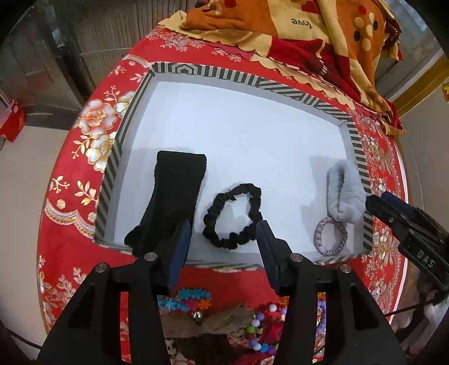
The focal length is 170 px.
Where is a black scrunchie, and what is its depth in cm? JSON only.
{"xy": [248, 233], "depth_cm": 16.3}
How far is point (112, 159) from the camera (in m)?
0.139
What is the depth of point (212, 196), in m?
0.178
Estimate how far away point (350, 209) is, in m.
0.171
